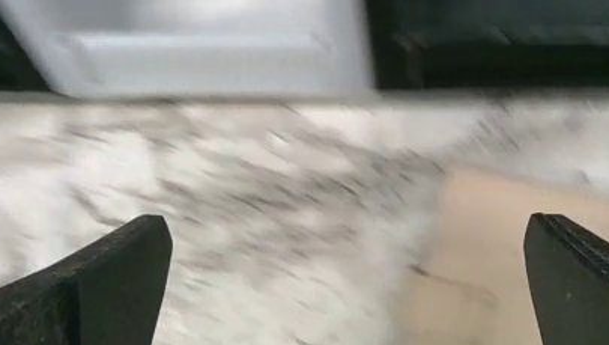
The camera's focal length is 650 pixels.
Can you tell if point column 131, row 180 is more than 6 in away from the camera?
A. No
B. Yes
B
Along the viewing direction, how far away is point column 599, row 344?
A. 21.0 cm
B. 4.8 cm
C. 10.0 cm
C
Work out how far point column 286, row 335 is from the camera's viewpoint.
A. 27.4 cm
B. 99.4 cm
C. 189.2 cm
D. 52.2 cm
A
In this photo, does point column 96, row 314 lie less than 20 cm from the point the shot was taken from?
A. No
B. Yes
B
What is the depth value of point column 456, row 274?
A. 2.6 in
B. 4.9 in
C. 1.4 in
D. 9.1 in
D
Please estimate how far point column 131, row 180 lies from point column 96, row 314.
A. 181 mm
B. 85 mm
A
